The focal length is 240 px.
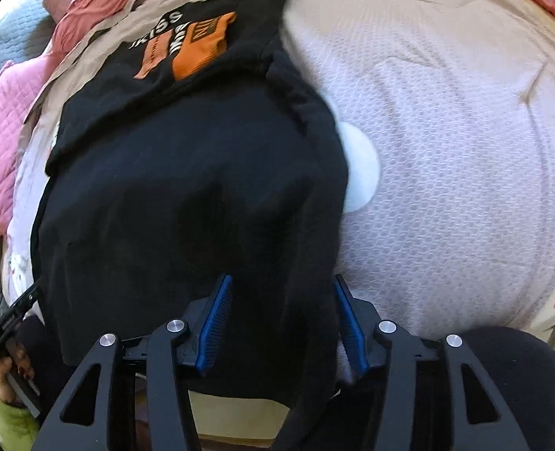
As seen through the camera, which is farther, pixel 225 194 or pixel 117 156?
pixel 117 156

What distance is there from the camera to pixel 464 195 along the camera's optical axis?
101mm

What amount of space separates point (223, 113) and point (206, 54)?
7.3cm

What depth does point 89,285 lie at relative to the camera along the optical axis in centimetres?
15.3

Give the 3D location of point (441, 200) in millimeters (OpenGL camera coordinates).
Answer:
(87, 13, -105)

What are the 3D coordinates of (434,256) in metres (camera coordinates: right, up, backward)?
(0.081, -0.016, -0.104)

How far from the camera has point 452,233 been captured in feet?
0.333

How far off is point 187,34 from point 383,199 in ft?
0.805

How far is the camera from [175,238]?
5.10 inches

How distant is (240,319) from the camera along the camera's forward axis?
121mm

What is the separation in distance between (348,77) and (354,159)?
62mm

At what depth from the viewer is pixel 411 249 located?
0.354 ft

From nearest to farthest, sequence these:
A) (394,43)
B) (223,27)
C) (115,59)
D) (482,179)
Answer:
(482,179) → (394,43) → (223,27) → (115,59)

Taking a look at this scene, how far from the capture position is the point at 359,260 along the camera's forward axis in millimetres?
115

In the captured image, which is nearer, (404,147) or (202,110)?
(404,147)

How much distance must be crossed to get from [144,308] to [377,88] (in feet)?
0.688

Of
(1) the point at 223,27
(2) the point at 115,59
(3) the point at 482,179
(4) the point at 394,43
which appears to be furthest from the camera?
(2) the point at 115,59

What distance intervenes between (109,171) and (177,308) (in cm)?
12.4

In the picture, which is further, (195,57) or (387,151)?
(195,57)

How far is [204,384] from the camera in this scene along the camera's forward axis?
0.132 m

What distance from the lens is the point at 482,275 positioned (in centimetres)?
9.2

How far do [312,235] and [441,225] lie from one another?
7.1cm

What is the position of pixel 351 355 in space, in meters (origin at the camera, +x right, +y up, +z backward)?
(0.026, -0.046, -0.073)
